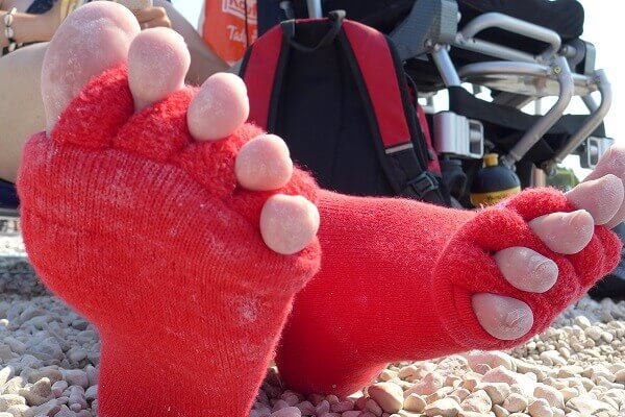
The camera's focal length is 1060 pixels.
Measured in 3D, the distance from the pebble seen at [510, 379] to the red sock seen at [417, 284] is 11.2 cm.
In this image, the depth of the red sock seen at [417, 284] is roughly 55.8 cm.
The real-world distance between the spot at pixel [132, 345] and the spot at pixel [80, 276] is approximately 4.7 cm.
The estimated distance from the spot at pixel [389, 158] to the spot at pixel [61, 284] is 40.3 cm.
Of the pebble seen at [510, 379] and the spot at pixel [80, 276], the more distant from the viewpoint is the pebble seen at [510, 379].
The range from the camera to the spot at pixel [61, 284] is 49.2 cm.
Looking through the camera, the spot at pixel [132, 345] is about 51.2 cm away.
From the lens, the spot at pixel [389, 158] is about 84.7 cm away.
